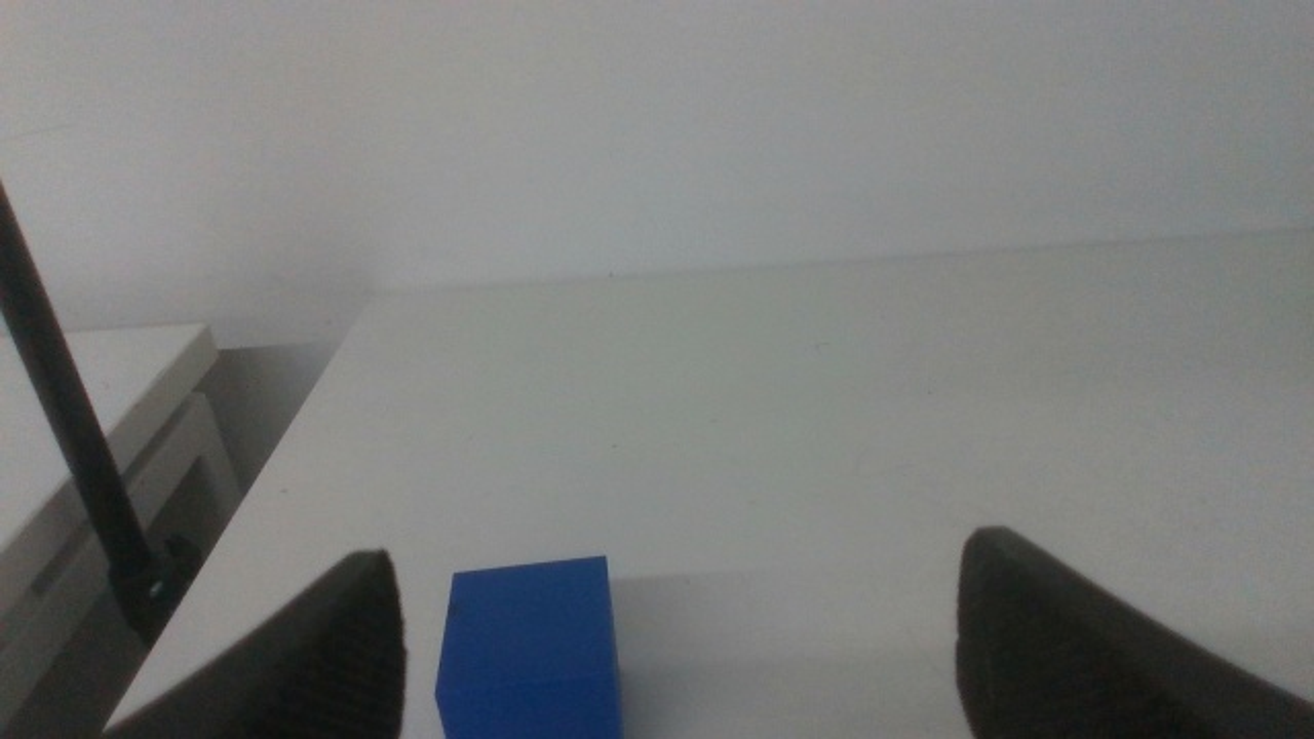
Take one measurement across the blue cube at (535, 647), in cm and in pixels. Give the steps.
True size ≈ 5.2 cm
Opposite edges: (442, 647), (614, 647)
Size in pixels = 614 − 442 = 172 px
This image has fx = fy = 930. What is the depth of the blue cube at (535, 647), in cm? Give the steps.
Depth = focal length × true size ÷ size in pixels = 930 × 5.2 ÷ 172 = 28.1 cm
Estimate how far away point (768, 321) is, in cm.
58.7
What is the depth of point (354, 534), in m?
0.421
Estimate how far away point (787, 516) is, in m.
0.408
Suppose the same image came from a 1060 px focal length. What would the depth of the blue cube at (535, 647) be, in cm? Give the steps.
Depth = focal length × true size ÷ size in pixels = 1060 × 5.2 ÷ 172 = 32.0 cm
